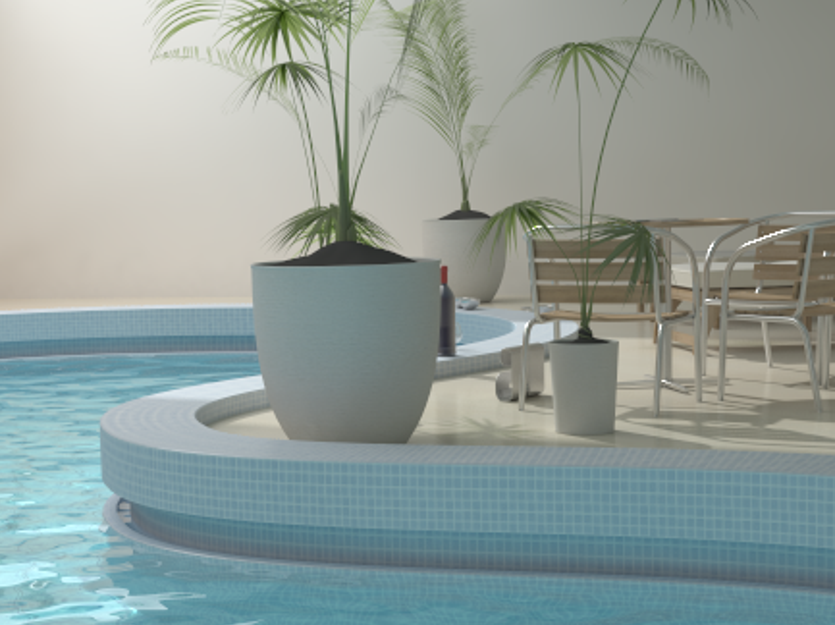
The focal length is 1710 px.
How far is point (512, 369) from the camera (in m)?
7.158
